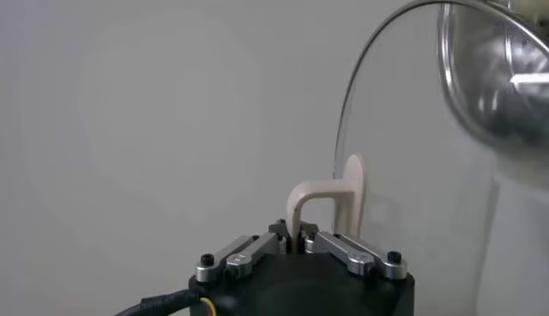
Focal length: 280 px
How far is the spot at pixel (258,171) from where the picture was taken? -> 579 mm
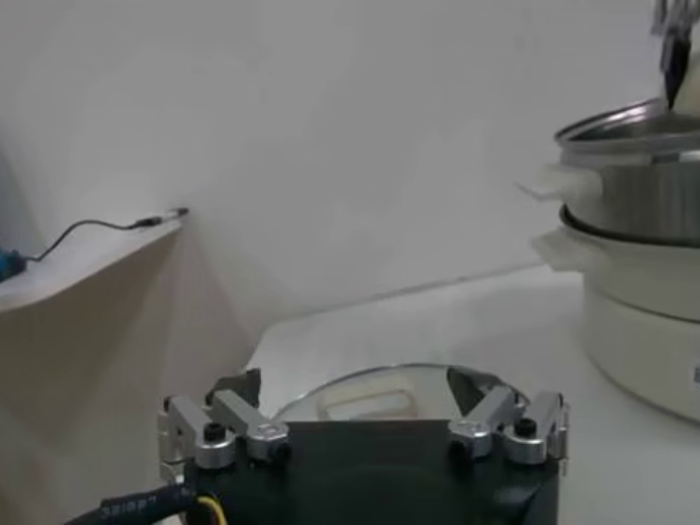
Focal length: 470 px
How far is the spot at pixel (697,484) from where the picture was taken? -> 316 mm
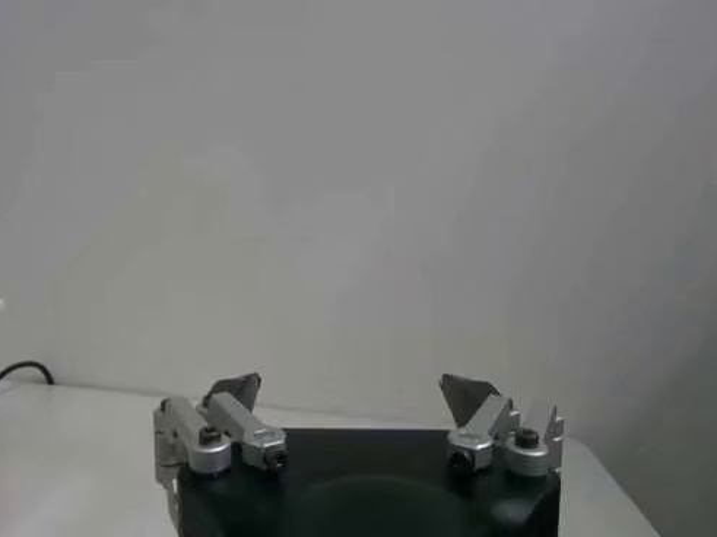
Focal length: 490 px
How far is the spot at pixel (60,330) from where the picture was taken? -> 592 mm
